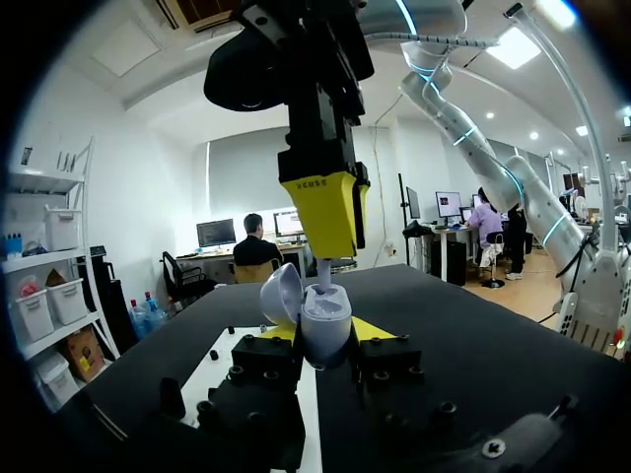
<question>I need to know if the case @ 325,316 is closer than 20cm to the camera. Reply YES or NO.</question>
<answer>YES</answer>
